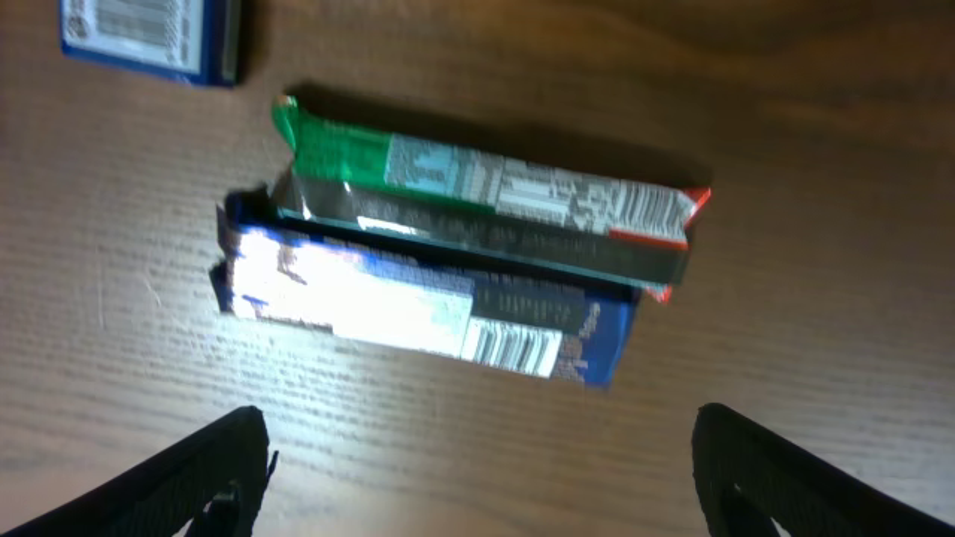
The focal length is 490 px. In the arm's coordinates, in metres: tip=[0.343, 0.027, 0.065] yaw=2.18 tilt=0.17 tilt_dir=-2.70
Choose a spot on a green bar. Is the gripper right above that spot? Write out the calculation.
Green bar: at (493, 170)
Spot straight below the gripper: (468, 330)
Error right in the image ≈ 0.008 m
Error up in the image ≈ 0.049 m
Image right, in the arm's axes = (cos(yaw), sin(yaw)) = (cos(2.18), sin(2.18)) = (-0.572, 0.820)
Image up, in the arm's axes = (-sin(yaw), cos(yaw)) = (-0.820, -0.572)
Move = error right × image right + error up × image up = 0.008 × (-0.572, 0.820) + 0.049 × (-0.820, -0.572) = (-0.045, -0.021) m
Target = tip + move = (0.343, 0.027) + (-0.045, -0.021) = (0.298, 0.006) m
Distance to move = √((-0.045)² + (-0.021)²) = 0.050 m
Lined up (within 0.02 m)? 0.050 ≥ 0.02, so no
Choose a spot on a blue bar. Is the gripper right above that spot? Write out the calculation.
Blue bar: at (403, 305)
Spot straight below the gripper: (468, 330)
Error right in the image ≈ -0.020 m
Error up in the image ≈ 0.009 m
Image right, in the arm's axes = (cos(yaw), sin(yaw)) = (cos(2.18), sin(2.18)) = (-0.572, 0.820)
Image up, in the arm's axes = (-sin(yaw), cos(yaw)) = (-0.820, -0.572)
Move = error right × image right + error up × image up = -0.020 × (-0.572, 0.820) + 0.009 × (-0.820, -0.572) = (0.004, -0.022) m
Target = tip + move = (0.343, 0.027) + (0.004, -0.022) = (0.347, 0.005) m
Distance to move = √(0.004² + (-0.022)²) = 0.022 m
Lined up (within 0.02 m)? 0.022 ≥ 0.02, so no
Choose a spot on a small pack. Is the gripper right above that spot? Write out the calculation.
Small pack: at (149, 30)
Spot straight below the gripper: (468, 330)
Error right in the image ≈ -0.081 m
Error up in the image ≈ 0.085 m
Image right, in the arm's axes = (cos(yaw), sin(yaw)) = (cos(2.18), sin(2.18)) = (-0.572, 0.820)
Image up, in the arm's axes = (-sin(yaw), cos(yaw)) = (-0.820, -0.572)
Move = error right × image right + error up × image up = -0.081 × (-0.572, 0.820) + 0.085 × (-0.820, -0.572) = (-0.023, -0.115) m
Target = tip + move = (0.343, 0.027) + (-0.023, -0.115) = (0.320, -0.088) m
Distance to move = √((-0.023)² + (-0.115)²) = 0.117 m
Lined up (within 0.02 m)? 0.117 ≥ 0.02, so no
